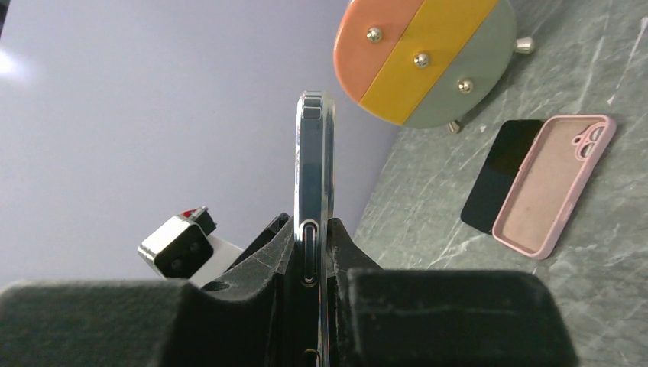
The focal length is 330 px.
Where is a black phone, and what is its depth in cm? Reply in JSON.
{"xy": [518, 130], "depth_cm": 41.0}
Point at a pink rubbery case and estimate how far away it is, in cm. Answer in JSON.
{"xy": [575, 137], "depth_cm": 33.6}
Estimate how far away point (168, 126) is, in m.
0.737
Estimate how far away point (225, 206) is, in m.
0.779
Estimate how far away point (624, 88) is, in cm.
31.2
